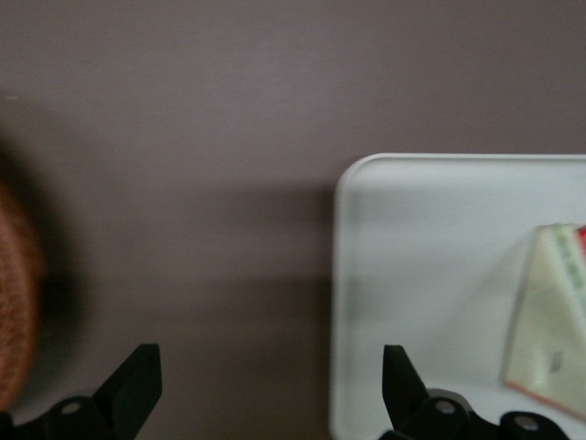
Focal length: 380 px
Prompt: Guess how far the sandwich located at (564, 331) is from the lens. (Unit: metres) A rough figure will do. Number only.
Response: 0.29

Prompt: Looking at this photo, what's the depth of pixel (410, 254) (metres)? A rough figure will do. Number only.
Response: 0.30

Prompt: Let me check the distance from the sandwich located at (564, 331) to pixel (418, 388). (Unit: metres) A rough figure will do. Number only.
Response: 0.25

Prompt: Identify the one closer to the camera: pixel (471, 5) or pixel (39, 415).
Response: pixel (471, 5)

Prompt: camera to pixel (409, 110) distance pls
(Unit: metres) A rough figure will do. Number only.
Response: 0.28

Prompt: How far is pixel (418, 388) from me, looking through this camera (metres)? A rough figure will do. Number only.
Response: 0.11

